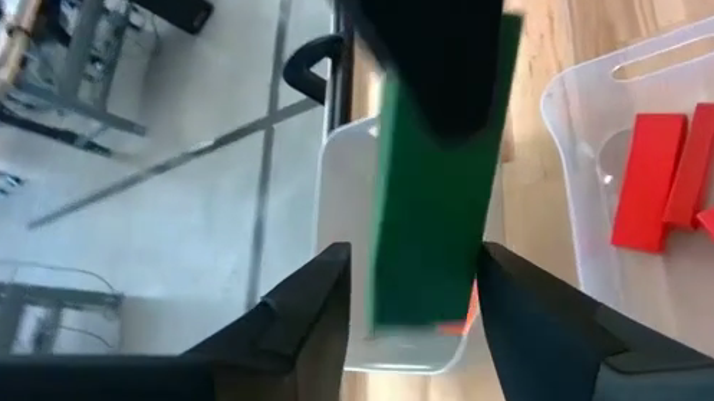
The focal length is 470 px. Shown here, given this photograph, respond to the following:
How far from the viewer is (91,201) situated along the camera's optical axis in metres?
3.399

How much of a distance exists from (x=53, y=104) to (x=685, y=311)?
3212 millimetres

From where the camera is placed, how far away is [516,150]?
0.376 metres

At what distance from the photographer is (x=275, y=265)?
6.154 ft

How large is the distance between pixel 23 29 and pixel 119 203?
1.147 m

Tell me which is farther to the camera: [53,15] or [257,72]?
[53,15]

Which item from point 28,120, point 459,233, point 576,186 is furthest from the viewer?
point 28,120

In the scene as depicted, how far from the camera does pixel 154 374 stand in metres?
0.037

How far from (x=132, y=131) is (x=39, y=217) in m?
1.345

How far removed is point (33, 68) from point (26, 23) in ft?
1.720

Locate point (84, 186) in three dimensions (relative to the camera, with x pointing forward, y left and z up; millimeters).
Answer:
(3532, 2024, 109)

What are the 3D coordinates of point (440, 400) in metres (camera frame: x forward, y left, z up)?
(0.363, -0.065, -0.155)

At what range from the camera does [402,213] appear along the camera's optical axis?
93mm

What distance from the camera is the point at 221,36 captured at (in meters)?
2.840

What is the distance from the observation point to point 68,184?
12.155ft

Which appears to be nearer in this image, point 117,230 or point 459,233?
point 459,233

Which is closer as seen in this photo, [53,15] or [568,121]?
[568,121]

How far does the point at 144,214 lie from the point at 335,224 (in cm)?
271.4

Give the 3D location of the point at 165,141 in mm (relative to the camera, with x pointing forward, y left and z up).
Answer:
(2921, 1178, 367)

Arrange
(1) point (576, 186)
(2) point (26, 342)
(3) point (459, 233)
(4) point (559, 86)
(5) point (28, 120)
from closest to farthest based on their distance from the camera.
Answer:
(3) point (459, 233) → (1) point (576, 186) → (4) point (559, 86) → (2) point (26, 342) → (5) point (28, 120)

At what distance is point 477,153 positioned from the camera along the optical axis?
0.293 feet

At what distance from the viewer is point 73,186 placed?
3.633m

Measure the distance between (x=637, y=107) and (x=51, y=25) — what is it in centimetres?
347.1
